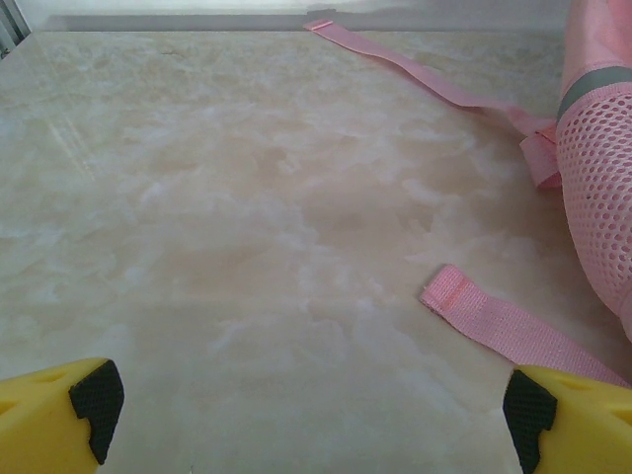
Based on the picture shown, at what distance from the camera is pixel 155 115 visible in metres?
0.280

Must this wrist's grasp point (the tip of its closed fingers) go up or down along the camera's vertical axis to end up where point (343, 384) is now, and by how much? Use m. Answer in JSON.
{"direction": "down", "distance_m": 0.025}

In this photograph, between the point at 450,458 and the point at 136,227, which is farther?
the point at 136,227

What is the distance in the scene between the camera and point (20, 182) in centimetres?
23.7

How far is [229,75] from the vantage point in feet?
1.032

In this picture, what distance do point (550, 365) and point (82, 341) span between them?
0.202m

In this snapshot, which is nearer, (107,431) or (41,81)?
(107,431)

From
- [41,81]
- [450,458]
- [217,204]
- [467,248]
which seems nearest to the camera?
[450,458]

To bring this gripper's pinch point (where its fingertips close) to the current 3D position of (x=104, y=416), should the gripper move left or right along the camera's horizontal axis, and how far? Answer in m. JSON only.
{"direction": "left", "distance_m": 0.048}

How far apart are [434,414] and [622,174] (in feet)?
0.371

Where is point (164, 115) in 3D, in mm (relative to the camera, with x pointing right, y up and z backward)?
(-105, 91, -280)

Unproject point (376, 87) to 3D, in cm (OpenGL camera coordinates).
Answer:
(5.2, 11.8, -30.0)

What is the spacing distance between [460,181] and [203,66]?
230 millimetres

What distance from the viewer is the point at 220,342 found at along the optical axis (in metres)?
0.170

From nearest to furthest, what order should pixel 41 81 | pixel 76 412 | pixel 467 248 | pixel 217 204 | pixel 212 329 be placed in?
pixel 76 412 → pixel 212 329 → pixel 467 248 → pixel 217 204 → pixel 41 81

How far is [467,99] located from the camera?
0.287 m

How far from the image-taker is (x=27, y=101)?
0.295 metres

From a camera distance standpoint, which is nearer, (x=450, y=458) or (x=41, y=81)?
(x=450, y=458)

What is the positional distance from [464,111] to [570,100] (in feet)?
0.390

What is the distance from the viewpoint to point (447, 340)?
0.169 m

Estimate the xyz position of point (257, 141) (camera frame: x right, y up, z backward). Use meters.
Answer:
(-0.035, 0.066, -0.259)

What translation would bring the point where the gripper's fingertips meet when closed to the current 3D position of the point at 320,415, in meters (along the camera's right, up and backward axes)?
(0.003, -0.034, -0.057)

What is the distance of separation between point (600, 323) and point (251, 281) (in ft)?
0.531

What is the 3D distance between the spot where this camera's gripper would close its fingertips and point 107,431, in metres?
0.049

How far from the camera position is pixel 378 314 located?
178 mm

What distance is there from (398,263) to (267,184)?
9.1cm

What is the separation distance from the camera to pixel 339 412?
0.151 metres
